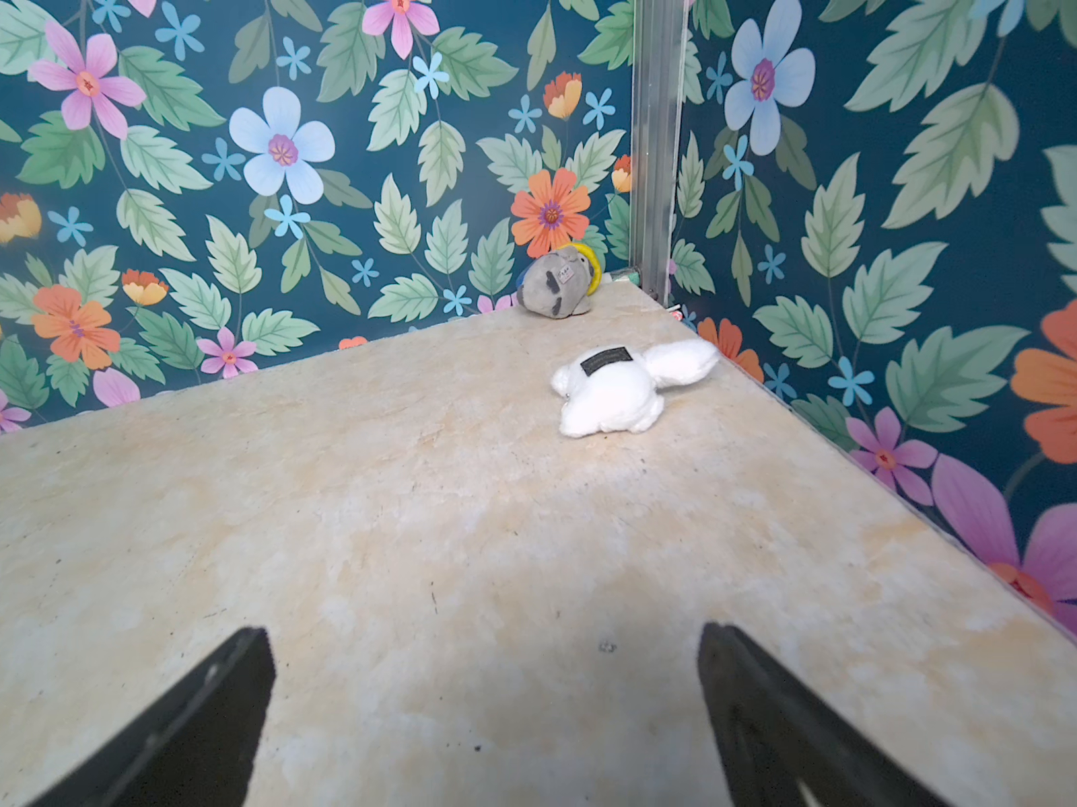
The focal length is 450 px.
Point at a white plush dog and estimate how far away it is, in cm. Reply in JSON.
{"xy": [608, 385], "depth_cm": 29.8}
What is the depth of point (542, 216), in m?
0.473
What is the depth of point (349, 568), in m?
0.260
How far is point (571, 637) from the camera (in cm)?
20.9
